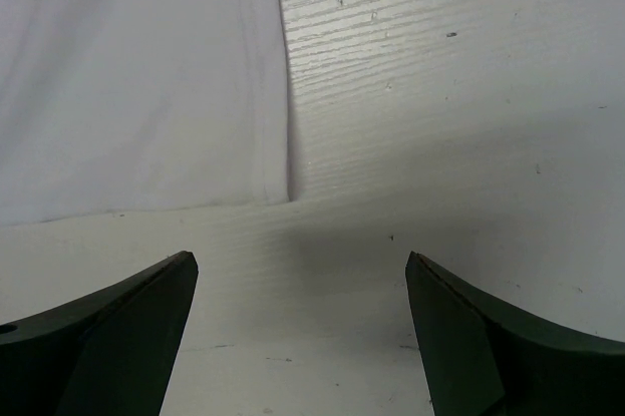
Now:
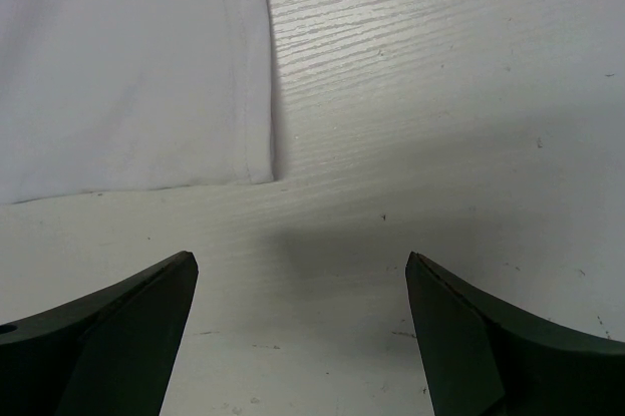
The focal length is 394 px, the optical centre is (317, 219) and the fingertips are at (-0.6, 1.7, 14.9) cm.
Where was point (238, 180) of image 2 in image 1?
[255, 202]
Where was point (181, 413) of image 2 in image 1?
out of view
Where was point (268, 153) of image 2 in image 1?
[284, 175]
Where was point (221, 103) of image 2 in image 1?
[239, 130]
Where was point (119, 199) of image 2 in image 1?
[140, 220]
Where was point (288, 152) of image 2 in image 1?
[302, 177]
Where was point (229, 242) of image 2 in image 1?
[245, 259]
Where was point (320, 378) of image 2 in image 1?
[330, 389]
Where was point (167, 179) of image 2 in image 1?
[186, 200]
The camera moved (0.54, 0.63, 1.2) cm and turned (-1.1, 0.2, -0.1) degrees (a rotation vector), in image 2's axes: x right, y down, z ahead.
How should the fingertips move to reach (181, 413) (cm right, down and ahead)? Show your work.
In image 1: out of view, so can't triangulate
Estimated depth: about 24.9 cm
Right of the camera: about -8.7 cm
Down from the camera: about 12.4 cm
From the fingertips = (right, down, depth) - fingertips = (-8.7, 12.4, 24.9) - (-0.6, 1.7, 14.9) = (-8.1, 10.7, 10.0) cm
Between the fingers? no
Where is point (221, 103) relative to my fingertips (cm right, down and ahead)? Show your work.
In image 1: (239, 130)
Lens distortion: small
Corrected for the turn = (239, 130) rotated by (1.1, -0.2, 0.1) degrees = (237, 122)
Disparity in y = 122 - 103 = 19 px
Pixels from centre = 122 - 219 = -97 px
Depth = (focal length * move down - pixels from centre * move ahead) / disparity = (394 * 0.63 - (-97) * 1.2) / 19 = (248.22 - (-116.4)) / 19 = 364.62 / 19 = 19.2 cm
Right of the camera = (x - centre x) * depth / focal length = (221 - 317) * 19.2 / 394 = -4.7 cm
Down from the camera = (y - centre y) * depth / focal length = (103 - 219) * 19.2 / 394 = -5.7 cm
From the fingertips = (right, down, depth) - fingertips = (-4.7, -5.7, 19.2) - (-0.6, 1.7, 14.9) = (-4.1, -7.4, 4.3) cm
Between the fingers? no
